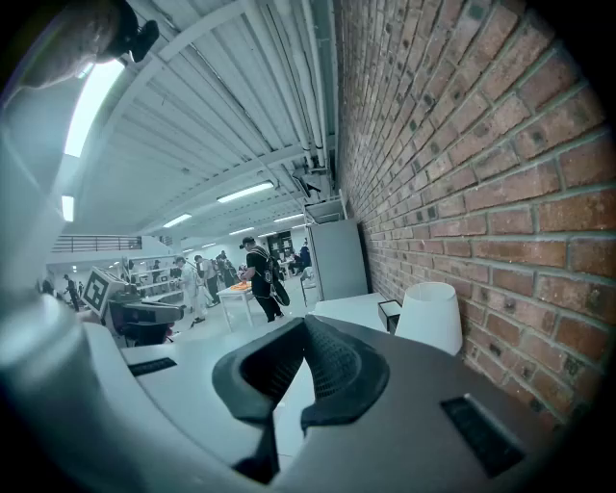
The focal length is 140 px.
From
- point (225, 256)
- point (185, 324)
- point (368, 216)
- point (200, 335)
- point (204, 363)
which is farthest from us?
point (225, 256)

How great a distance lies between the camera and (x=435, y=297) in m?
0.32

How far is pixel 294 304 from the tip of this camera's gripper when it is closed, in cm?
328.5

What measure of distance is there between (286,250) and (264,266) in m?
1.62

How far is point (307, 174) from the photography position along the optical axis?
103.79 inches

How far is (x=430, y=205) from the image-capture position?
40.1 centimetres

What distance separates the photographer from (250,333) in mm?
2207

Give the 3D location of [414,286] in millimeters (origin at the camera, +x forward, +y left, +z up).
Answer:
(392, -338, -131)

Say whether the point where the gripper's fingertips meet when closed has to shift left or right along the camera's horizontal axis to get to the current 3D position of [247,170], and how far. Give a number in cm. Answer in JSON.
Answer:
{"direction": "left", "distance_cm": 100.0}

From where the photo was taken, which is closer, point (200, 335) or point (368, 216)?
point (368, 216)

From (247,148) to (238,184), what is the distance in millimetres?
1127

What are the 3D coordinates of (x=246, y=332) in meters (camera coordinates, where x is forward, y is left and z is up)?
(2.242, 1.065, -1.548)

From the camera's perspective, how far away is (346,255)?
150.1cm

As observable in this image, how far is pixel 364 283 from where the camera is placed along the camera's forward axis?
4.840 feet

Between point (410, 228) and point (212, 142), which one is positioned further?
point (212, 142)

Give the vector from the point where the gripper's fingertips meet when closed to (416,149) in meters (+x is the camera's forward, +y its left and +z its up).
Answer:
(0.277, -0.385, 0.384)

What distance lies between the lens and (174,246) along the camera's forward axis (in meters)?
3.63

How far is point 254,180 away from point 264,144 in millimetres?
1042

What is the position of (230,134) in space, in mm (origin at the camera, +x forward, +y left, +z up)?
(1514, 1008, 1454)

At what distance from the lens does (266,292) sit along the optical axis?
2.28m

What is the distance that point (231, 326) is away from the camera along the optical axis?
7.700ft

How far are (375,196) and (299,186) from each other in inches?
96.20

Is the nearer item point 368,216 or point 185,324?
point 368,216

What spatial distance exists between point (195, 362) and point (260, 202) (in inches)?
144.48

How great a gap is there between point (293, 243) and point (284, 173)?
5.718ft

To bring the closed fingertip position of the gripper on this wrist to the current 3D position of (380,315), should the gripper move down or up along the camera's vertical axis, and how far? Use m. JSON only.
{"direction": "down", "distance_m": 0.395}

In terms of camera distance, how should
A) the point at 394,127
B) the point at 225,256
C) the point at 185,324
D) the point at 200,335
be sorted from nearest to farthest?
1. the point at 394,127
2. the point at 200,335
3. the point at 185,324
4. the point at 225,256
